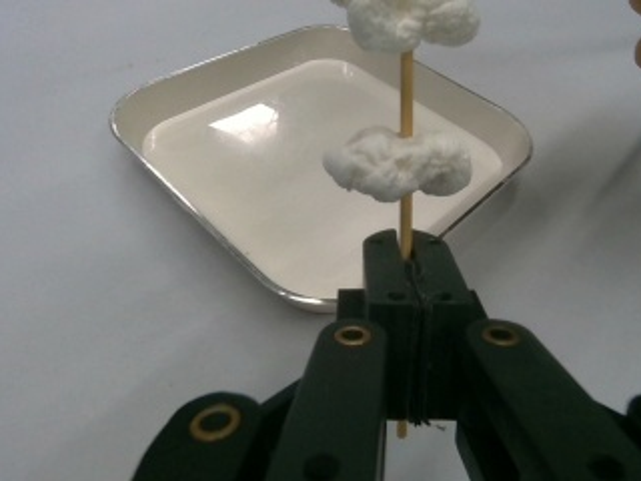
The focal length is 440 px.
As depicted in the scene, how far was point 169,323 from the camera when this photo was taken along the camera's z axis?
152 mm

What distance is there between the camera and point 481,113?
0.706ft

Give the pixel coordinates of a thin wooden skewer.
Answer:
(405, 215)

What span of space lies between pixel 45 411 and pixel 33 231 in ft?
0.244

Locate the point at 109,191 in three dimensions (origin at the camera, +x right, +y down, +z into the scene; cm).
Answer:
(-8.8, -2.1, 19.0)

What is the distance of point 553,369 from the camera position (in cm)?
6.0

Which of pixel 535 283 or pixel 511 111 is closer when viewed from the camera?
pixel 535 283

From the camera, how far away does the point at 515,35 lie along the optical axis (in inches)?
11.95

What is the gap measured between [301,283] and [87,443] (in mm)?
80

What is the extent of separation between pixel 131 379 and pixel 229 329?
33mm

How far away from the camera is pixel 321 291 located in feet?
0.526

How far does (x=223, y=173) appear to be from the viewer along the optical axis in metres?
0.197

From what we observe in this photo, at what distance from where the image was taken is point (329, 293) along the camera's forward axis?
0.160m

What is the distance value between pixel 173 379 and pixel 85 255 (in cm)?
6.3

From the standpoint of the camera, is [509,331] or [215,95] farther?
[215,95]

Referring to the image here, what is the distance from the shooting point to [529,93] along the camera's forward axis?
0.256 meters

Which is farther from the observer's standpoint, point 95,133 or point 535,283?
point 95,133

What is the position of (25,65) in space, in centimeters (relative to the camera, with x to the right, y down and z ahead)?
(-15.8, -9.4, 24.6)
